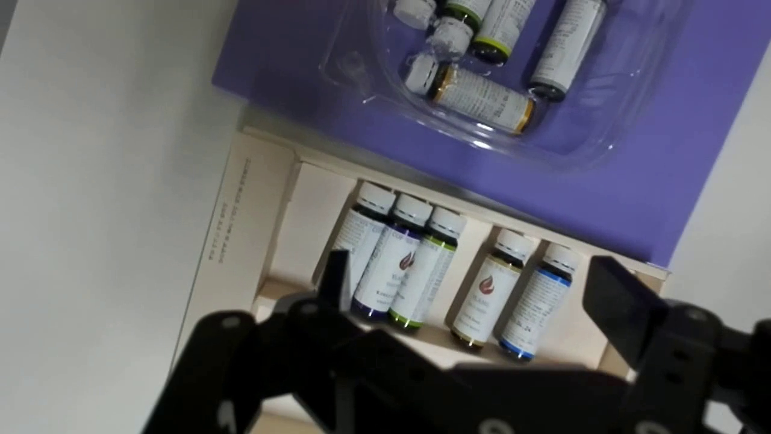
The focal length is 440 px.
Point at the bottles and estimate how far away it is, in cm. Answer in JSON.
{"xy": [487, 295], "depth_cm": 28.1}
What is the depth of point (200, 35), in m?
0.27
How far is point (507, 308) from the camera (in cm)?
30.0
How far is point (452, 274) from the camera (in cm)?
29.7
